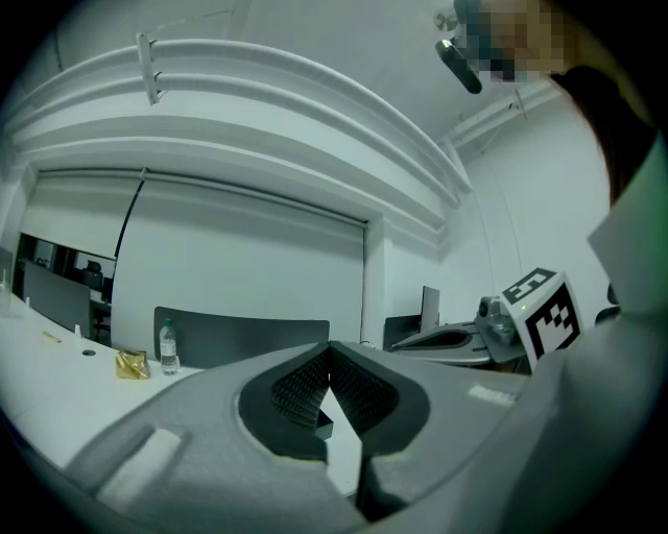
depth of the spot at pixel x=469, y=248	5 feet
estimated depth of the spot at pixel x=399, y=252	4 feet
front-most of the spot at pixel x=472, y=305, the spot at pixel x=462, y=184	the spot at pixel x=462, y=184
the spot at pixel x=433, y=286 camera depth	5 feet
